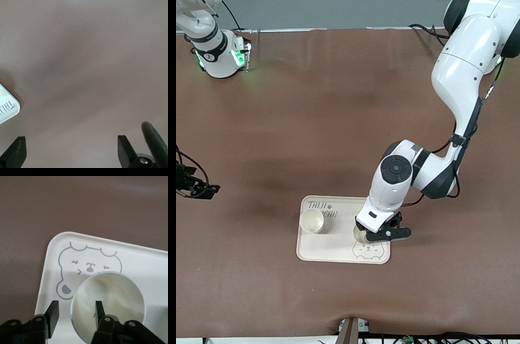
1. What's the distance to the tray at (0, 108) from the camera position? Roughly is fine. Tell me briefly.
That's 45 cm.
2. How far away from the viewer does pixel (77, 2) sit? Roughly is fine. Tell me briefly.
Somewhere near 32 cm.
3. Tell me: pixel (77, 107) or pixel (64, 20), which is nearer the camera? Tell me briefly.
Pixel (64, 20), I think.
